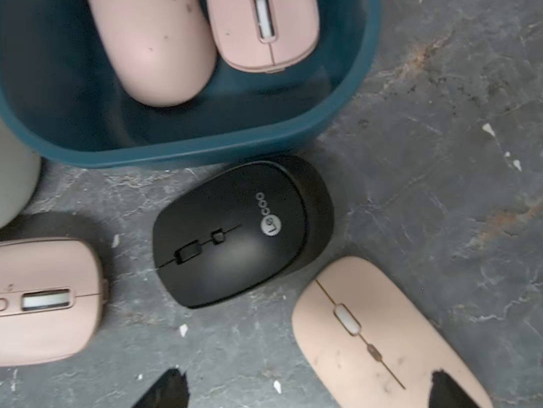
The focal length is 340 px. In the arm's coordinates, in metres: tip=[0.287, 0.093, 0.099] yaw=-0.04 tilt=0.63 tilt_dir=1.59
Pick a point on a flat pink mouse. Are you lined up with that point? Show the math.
Flat pink mouse: pixel (367, 351)
Where the gripper would land if it went straight down: (318, 330)
Offset right in the image ≈ 0.023 m
Offset up in the image ≈ -0.007 m
Image right, in the arm's axes = (cos(yaw), sin(yaw)) = (cos(-0.04), sin(-0.04)) = (0.999, -0.040)
Image up, in the arm's axes = (-sin(yaw), cos(yaw)) = (0.040, 0.999)
Move = offset right × image right + offset up × image up = 0.023 × (0.999, -0.040) + (-0.007) × (0.040, 0.999) = (0.023, -0.008) m
Target = tip + move = (0.287, 0.093) + (0.023, -0.008) = (0.310, 0.085) m
Distance to move = √(0.023² + (-0.008)²) = 0.024 m
Lined up (within 0.02 m)? 0.024 ≥ 0.02, so no
